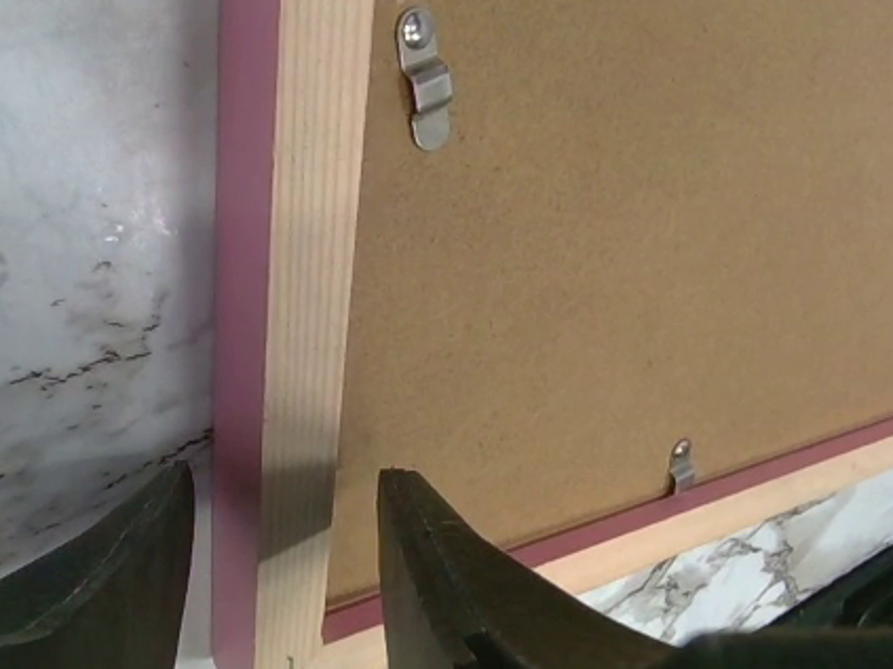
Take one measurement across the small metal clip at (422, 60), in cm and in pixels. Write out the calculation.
Actual size ≈ 2.3 cm
Opposite edges: (413, 9), (439, 146)
Size in the image = √((439 − 413)² + (146 − 9)²) = 139 px
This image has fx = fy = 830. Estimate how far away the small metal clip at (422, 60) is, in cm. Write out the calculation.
Distance = focal length × actual size / size in the image = 830 × 2.3 / 139 = 13.7 cm
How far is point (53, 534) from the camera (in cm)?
14.7
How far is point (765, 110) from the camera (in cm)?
18.8
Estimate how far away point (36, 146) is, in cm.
12.0
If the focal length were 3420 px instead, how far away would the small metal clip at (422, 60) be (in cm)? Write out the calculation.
Distance = focal length × actual size / size in the image = 3420 × 2.3 / 139 = 56.6 cm
